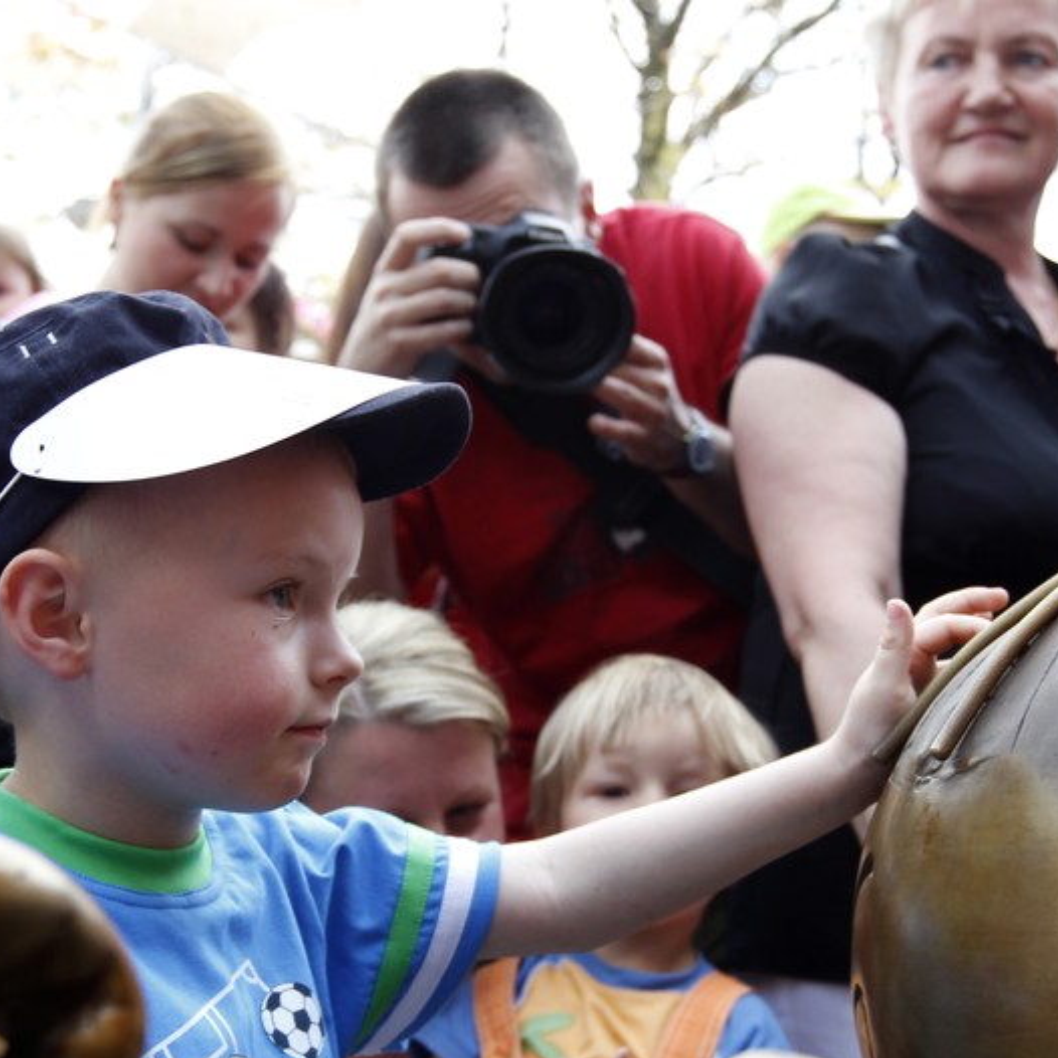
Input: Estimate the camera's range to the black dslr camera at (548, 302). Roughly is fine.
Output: ~9 feet
